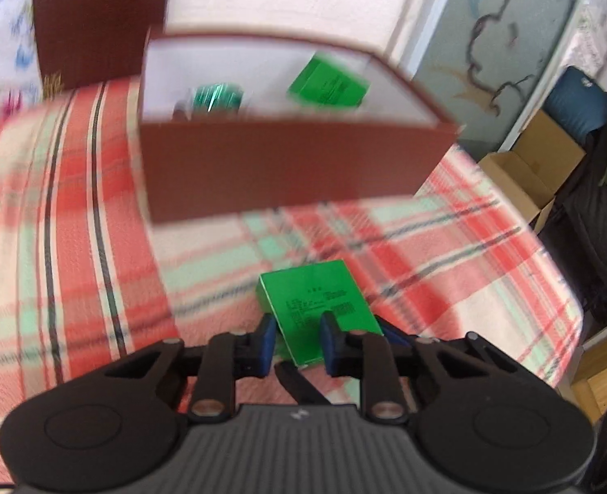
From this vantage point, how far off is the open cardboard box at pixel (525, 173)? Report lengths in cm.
About 109.4 centimeters.
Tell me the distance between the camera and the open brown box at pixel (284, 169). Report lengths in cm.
About 22.2 centimeters.
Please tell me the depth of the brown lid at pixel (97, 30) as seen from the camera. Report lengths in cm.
About 27.2 centimeters.
